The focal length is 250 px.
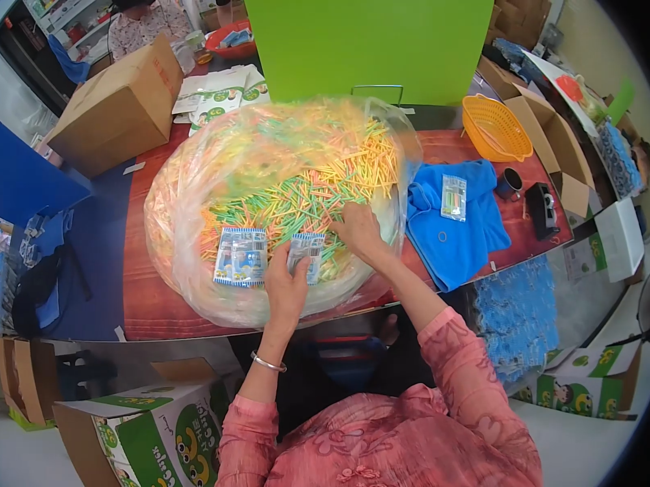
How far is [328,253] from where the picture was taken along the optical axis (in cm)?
47.2

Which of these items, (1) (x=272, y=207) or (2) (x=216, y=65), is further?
(2) (x=216, y=65)

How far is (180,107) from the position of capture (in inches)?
23.77

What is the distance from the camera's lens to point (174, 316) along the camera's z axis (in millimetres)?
468

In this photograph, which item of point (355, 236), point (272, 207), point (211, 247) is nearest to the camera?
point (355, 236)

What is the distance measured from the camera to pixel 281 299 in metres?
0.37

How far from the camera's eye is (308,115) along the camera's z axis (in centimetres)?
53.2

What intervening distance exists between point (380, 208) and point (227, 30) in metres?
0.89

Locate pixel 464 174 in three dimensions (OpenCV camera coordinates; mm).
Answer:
(349, -167, 539)

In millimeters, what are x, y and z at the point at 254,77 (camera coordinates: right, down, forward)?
(-199, -509, 623)

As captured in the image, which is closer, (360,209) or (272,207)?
(360,209)

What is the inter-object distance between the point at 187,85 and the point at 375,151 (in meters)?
0.65

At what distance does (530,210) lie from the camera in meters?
0.53

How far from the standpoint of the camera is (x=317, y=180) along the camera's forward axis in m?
0.52

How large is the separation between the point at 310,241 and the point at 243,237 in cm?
12.4

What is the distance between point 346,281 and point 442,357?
0.21 metres

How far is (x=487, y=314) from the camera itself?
0.53 metres

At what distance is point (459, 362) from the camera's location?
289mm

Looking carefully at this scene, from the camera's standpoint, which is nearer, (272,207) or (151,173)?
(272,207)

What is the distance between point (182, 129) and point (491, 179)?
2.897 ft

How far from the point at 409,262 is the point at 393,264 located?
155 mm

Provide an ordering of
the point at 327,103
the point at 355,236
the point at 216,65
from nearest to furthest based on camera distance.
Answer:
1. the point at 355,236
2. the point at 327,103
3. the point at 216,65

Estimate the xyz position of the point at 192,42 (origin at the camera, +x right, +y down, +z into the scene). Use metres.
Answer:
(-0.457, -0.748, 0.602)
